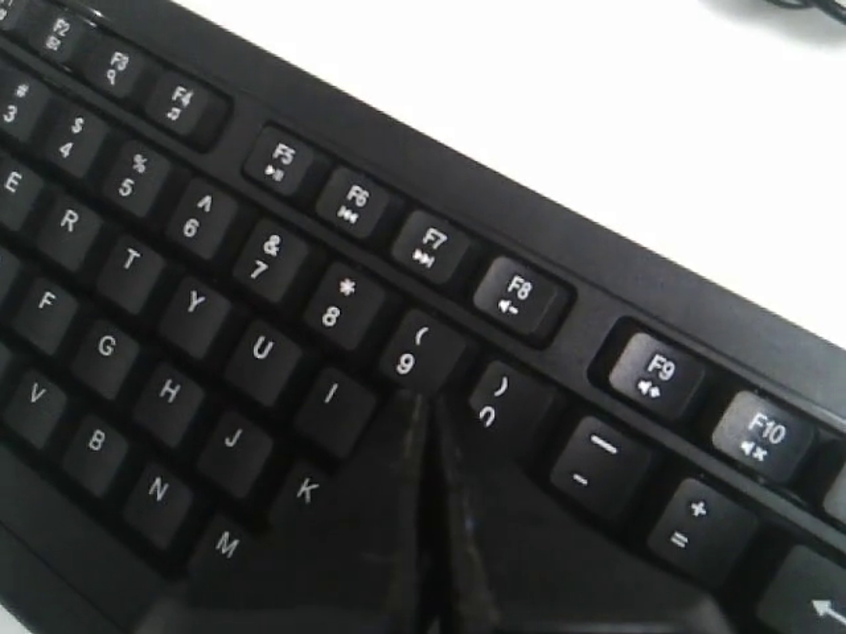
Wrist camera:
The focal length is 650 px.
- How much approach distance remains between the fingertips and the keyboard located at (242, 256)? Reply in plain English.
- For the fingertips to be even with the keyboard, the arm must advance 3.3 centimetres.
- Which way is the keyboard, left or right of the gripper jaws? Reply in plain English.
- The keyboard is positioned to the gripper's left.
- Determine, in the wrist camera frame, whether the TCP must shift up or down to point straight at the keyboard. Reply in plain English.
- For the jaws to point directly at the keyboard, the camera frame direction is up.
